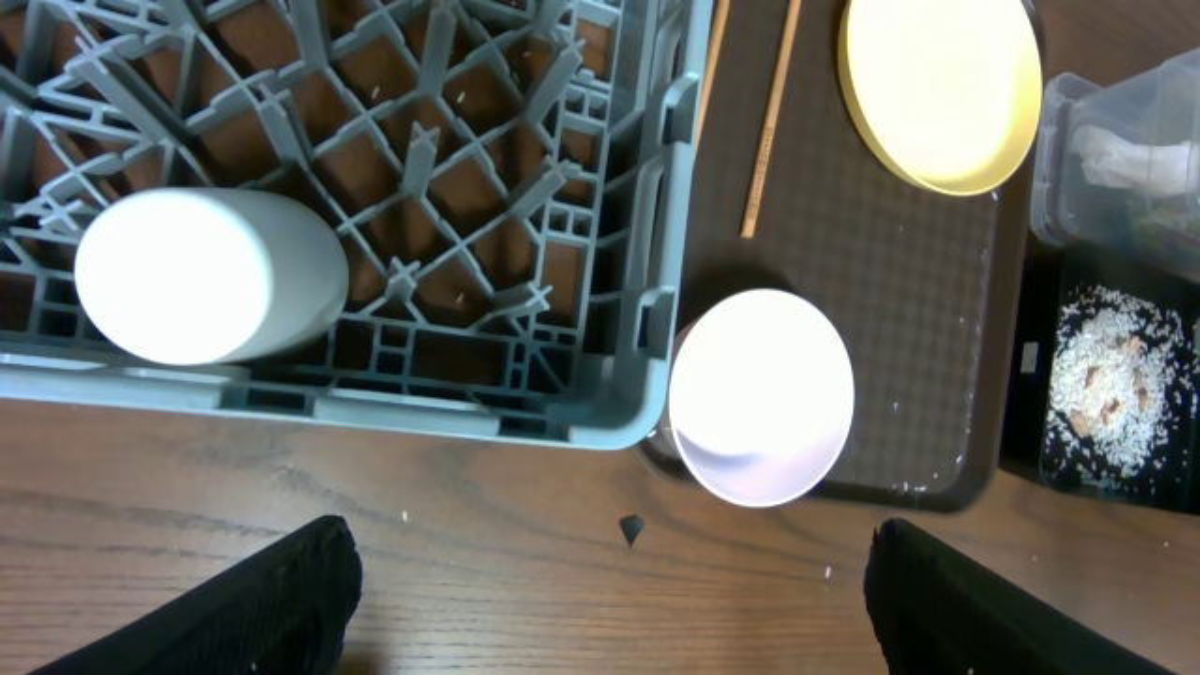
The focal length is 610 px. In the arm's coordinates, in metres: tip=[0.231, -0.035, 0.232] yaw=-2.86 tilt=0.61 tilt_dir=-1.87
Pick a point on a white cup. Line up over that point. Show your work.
White cup: pixel (210, 263)
Going straight down, the gripper lands at: (463, 442)
Offset right in the picture: about -0.082 m
Offset up in the picture: about 0.060 m
Picture right, in the arm's axes = (cos(yaw), sin(yaw)) = (cos(-2.86), sin(-2.86)) = (-0.961, -0.278)
Picture up, in the arm's axes = (-sin(yaw), cos(yaw)) = (0.278, -0.961)
Move = offset right * picture right + offset up * picture up = -0.082 * (-0.961, -0.278) + 0.060 * (0.278, -0.961) = (0.095, -0.035) m
Goal = tip + move = (0.231, -0.035) + (0.095, -0.035) = (0.326, -0.070) m
Distance to move = sqrt(0.095^2 + (-0.035)^2) = 0.101 m
Already lined up (within 0.02 m)? 0.101 >= 0.02, so no
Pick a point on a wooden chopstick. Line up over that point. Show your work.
Wooden chopstick: pixel (777, 102)
Going straight down, the gripper lands at: (463, 442)
Offset right in the picture: about 0.208 m
Offset up in the picture: about 0.199 m
Picture right, in the arm's axes = (cos(yaw), sin(yaw)) = (cos(-2.86), sin(-2.86)) = (-0.961, -0.278)
Picture up, in the arm's axes = (-sin(yaw), cos(yaw)) = (0.278, -0.961)
Move = offset right * picture right + offset up * picture up = 0.208 * (-0.961, -0.278) + 0.199 * (0.278, -0.961) = (-0.145, -0.249) m
Goal = tip + move = (0.231, -0.035) + (-0.145, -0.249) = (0.086, -0.284) m
Distance to move = sqrt((-0.145)^2 + (-0.249)^2) = 0.288 m
Already lined up (within 0.02 m)? 0.288 >= 0.02, so no
